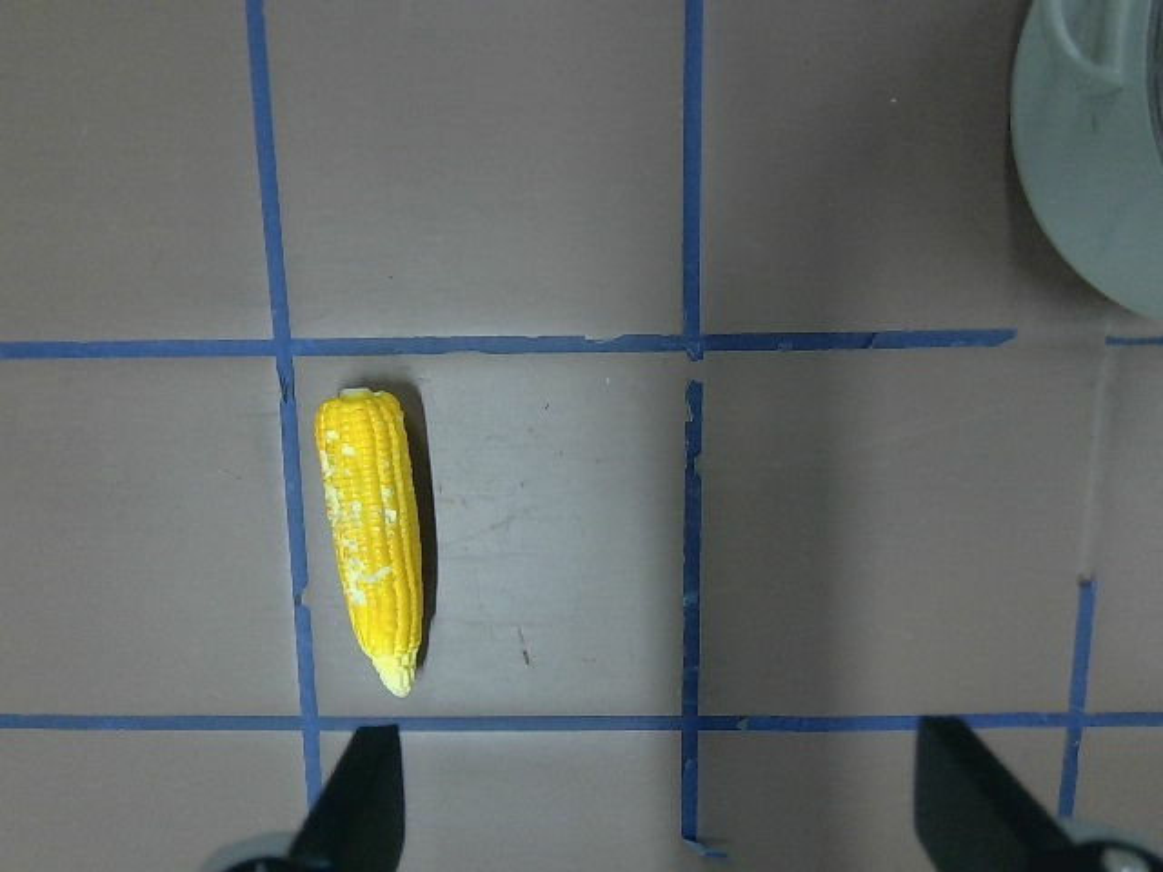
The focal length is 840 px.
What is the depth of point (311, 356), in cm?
49.2
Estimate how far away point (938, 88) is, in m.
0.46
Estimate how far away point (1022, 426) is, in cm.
49.1
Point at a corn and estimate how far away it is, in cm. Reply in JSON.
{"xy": [360, 440], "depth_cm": 45.4}
